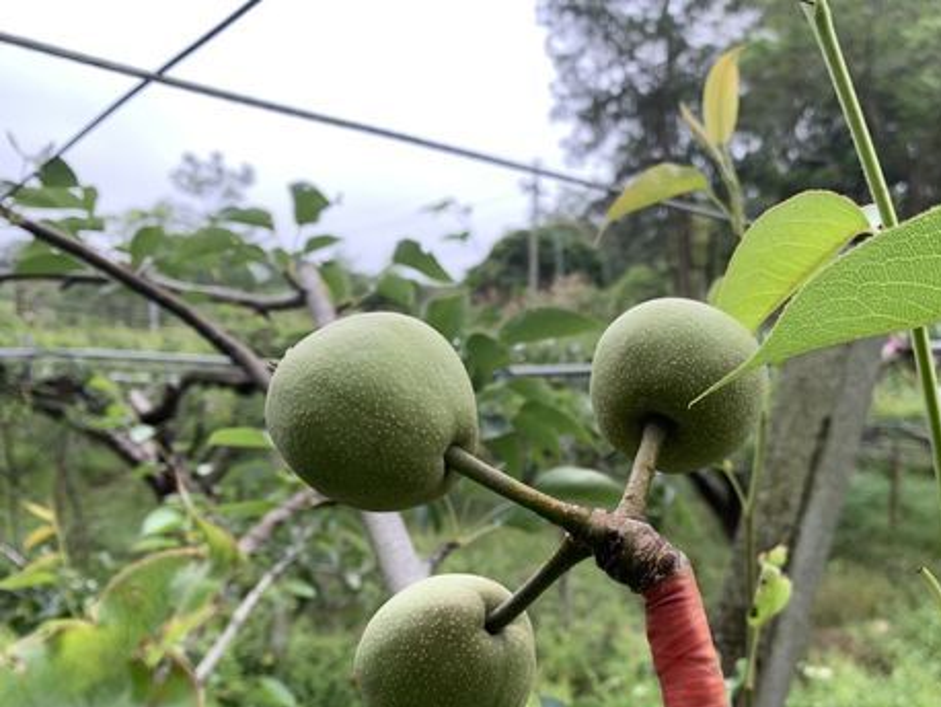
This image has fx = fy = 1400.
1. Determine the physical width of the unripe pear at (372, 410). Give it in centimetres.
4.0 cm
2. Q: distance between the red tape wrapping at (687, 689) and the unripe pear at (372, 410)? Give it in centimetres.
8.7 cm
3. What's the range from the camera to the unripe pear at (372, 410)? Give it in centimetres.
28.3 cm
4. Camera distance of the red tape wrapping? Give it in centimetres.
25.1 cm
